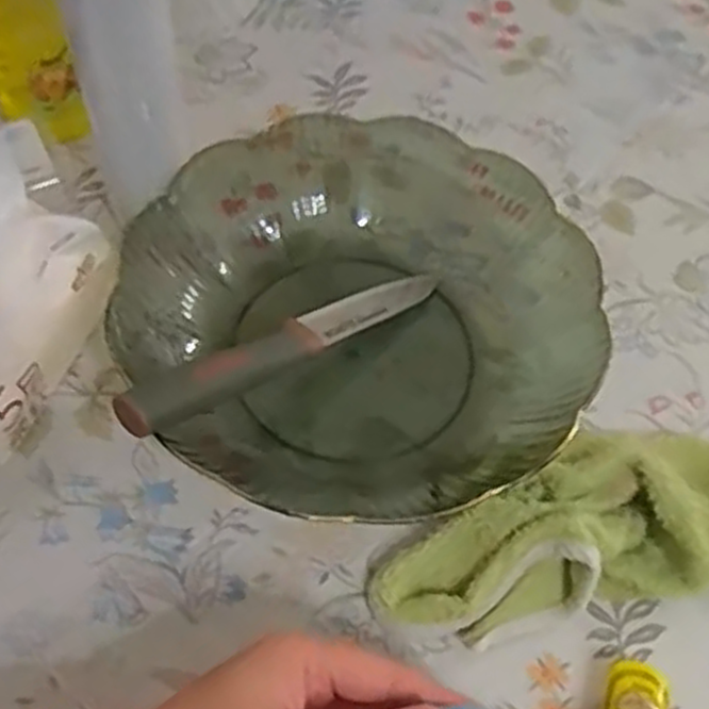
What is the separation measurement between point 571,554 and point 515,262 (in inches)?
7.03

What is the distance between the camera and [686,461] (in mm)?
427

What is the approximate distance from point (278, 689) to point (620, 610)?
18.7 cm

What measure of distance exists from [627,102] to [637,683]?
391mm

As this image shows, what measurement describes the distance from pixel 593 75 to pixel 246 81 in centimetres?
23.5

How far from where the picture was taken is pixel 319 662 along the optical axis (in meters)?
0.308

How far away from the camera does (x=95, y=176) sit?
53.7 cm

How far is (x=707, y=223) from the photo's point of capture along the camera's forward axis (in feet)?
1.789

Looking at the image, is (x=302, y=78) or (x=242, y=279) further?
(x=302, y=78)

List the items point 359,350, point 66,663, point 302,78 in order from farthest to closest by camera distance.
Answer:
point 302,78 → point 359,350 → point 66,663

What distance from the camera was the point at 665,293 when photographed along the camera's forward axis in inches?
20.17

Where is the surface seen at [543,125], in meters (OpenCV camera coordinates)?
(0.122, -0.146, 0.585)

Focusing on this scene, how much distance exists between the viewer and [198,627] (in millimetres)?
383

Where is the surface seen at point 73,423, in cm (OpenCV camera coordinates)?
(-14.8, 3.7, 43.8)

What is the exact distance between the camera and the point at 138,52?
1.381 feet

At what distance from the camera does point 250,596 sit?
39.2 cm

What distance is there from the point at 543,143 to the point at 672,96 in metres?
0.103

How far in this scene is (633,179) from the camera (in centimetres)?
56.3

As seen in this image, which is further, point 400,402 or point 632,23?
point 632,23

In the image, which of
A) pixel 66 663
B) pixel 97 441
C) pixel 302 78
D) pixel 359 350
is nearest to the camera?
pixel 66 663

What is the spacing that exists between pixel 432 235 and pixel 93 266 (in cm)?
19.7

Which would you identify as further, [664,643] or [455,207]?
[455,207]

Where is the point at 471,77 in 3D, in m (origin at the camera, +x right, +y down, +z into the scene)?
(0.078, -0.184, 0.605)
